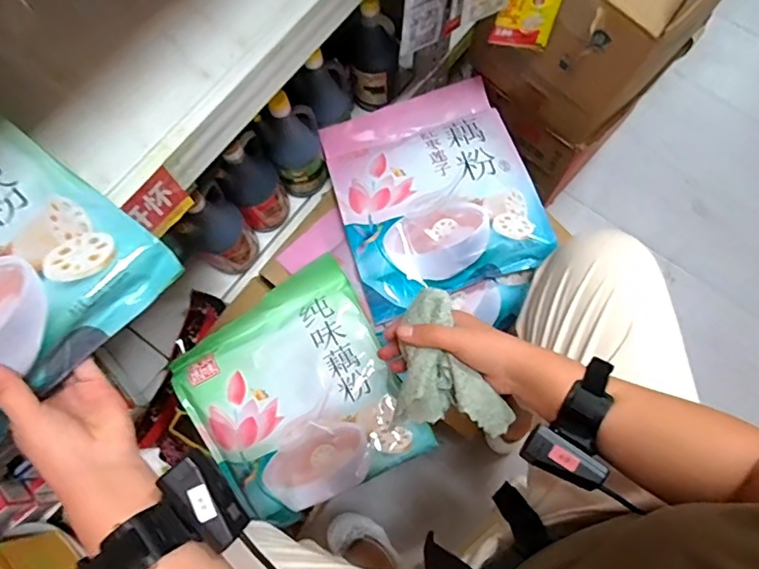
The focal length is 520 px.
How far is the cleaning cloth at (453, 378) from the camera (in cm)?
51.0
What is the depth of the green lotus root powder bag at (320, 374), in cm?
74.9
